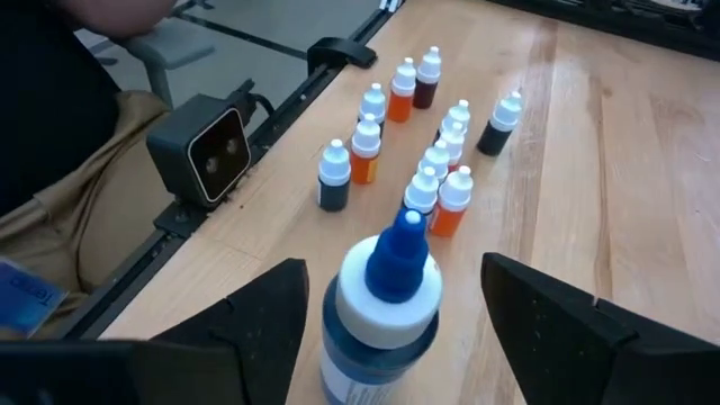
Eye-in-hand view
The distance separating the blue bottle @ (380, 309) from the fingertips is 24 millimeters.
